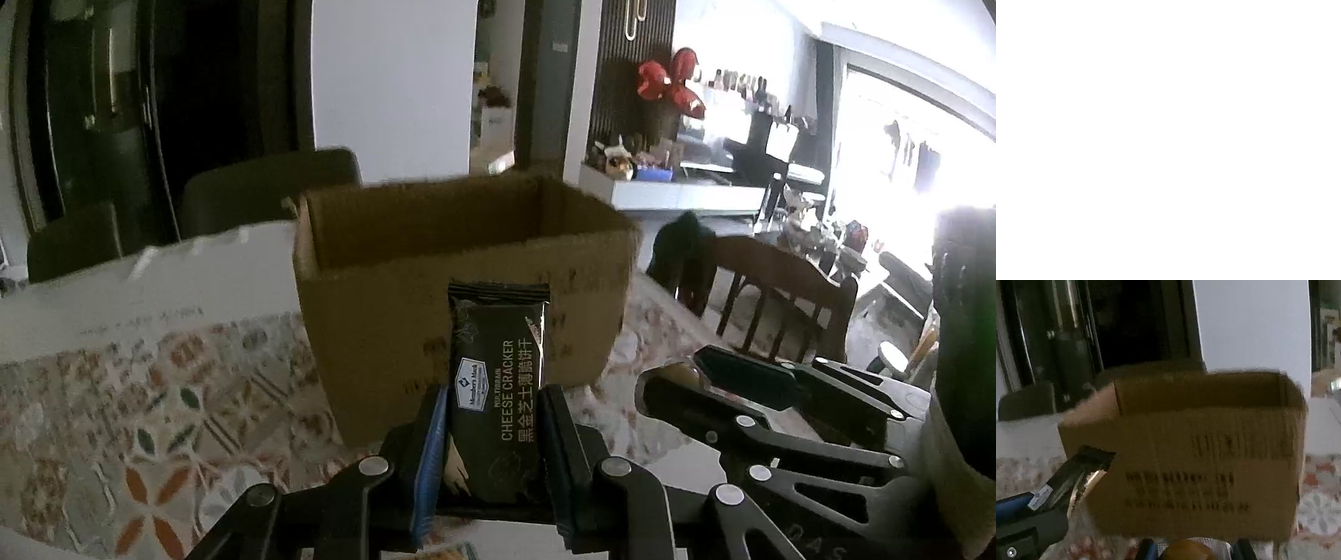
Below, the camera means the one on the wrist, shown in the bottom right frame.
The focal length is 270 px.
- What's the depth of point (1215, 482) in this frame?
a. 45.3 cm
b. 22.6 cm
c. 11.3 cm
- b.
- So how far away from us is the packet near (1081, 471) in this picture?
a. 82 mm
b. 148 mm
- b.
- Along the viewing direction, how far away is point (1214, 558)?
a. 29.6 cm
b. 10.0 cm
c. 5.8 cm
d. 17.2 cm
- b.
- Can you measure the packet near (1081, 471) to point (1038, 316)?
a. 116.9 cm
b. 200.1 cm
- b.
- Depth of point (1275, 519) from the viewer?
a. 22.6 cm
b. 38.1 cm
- a.
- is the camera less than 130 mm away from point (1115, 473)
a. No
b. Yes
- a.
